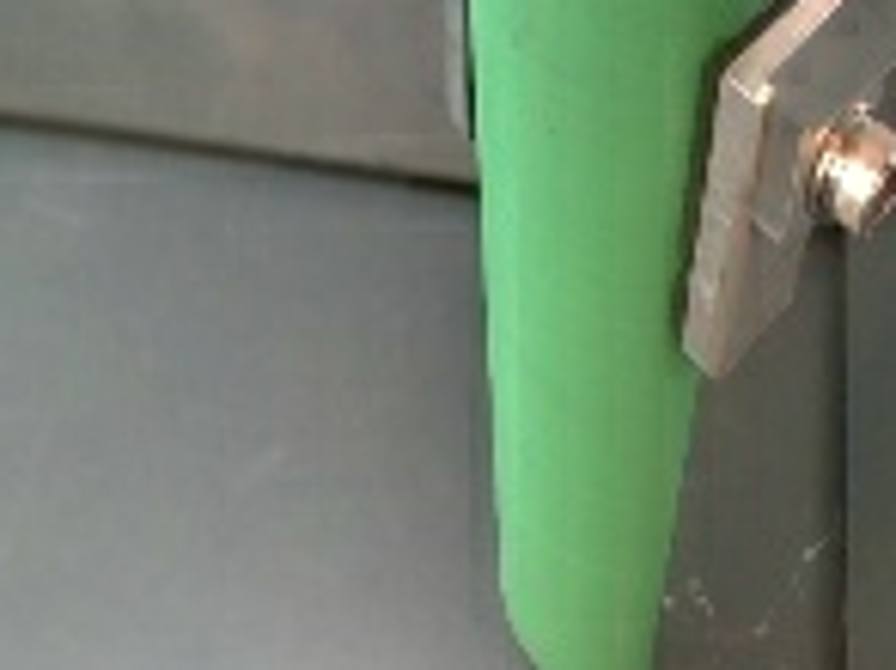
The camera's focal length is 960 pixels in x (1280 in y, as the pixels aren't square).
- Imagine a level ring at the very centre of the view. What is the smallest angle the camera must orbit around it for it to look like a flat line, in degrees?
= 52
